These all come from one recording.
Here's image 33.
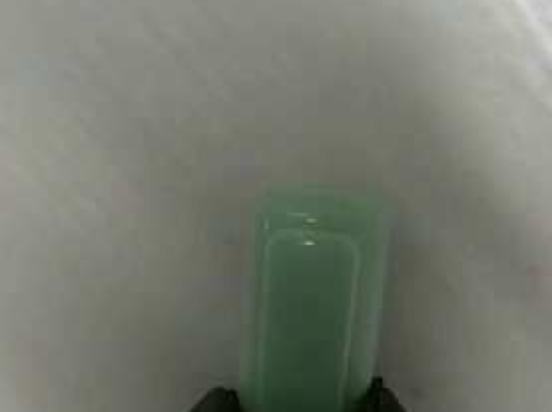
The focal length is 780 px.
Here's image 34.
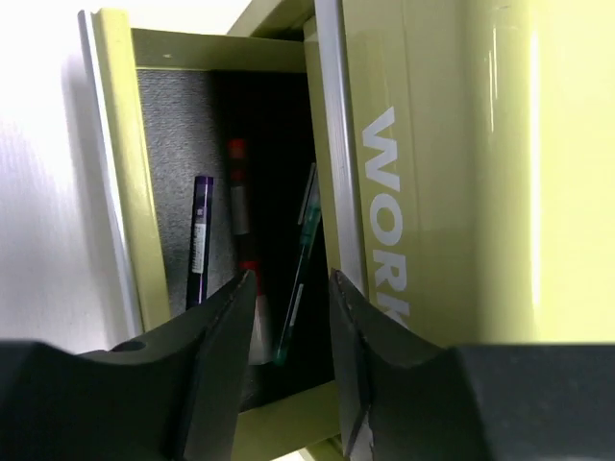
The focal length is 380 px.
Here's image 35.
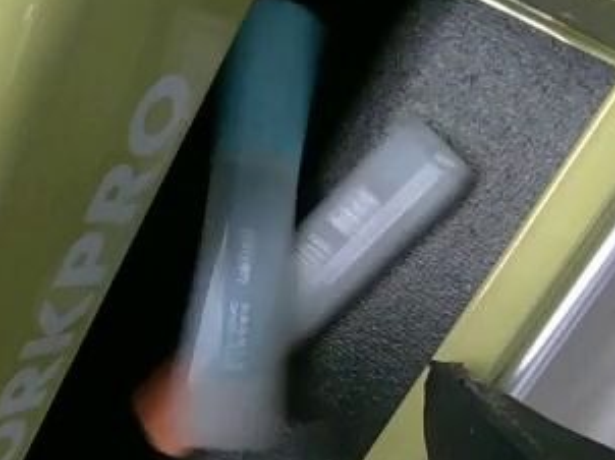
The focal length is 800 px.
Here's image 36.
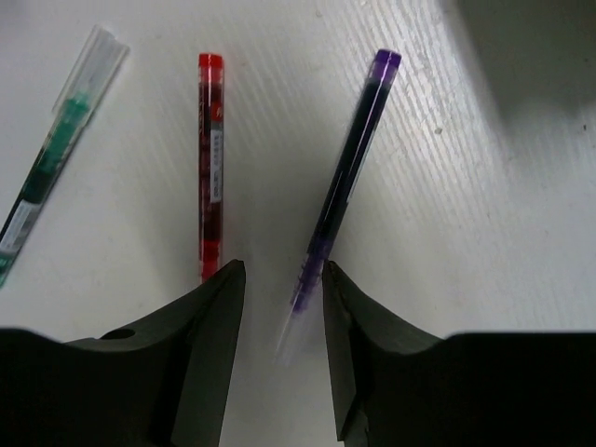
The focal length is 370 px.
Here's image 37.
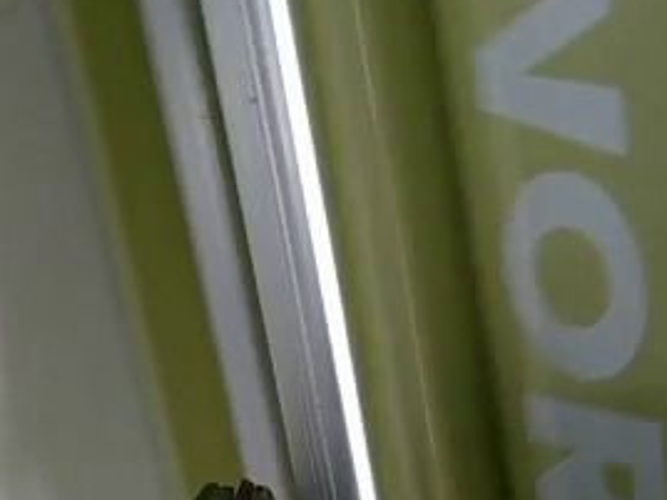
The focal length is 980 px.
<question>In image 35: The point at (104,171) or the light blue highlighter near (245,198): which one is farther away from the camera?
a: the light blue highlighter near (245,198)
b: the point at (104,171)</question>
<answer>a: the light blue highlighter near (245,198)</answer>
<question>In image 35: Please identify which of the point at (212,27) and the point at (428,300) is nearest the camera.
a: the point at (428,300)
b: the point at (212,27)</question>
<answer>b: the point at (212,27)</answer>
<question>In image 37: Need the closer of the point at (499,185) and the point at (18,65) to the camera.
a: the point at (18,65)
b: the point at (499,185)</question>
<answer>b: the point at (499,185)</answer>
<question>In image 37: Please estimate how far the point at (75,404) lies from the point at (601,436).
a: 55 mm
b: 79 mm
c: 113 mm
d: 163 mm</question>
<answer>d: 163 mm</answer>
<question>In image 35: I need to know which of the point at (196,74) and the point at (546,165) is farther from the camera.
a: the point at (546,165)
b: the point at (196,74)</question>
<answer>a: the point at (546,165)</answer>
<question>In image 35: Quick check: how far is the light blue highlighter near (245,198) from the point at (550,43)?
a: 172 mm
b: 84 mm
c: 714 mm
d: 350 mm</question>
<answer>b: 84 mm</answer>
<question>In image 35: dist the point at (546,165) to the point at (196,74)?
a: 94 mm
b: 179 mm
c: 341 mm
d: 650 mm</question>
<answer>a: 94 mm</answer>
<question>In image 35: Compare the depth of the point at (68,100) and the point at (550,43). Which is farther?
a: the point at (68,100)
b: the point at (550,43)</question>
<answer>b: the point at (550,43)</answer>
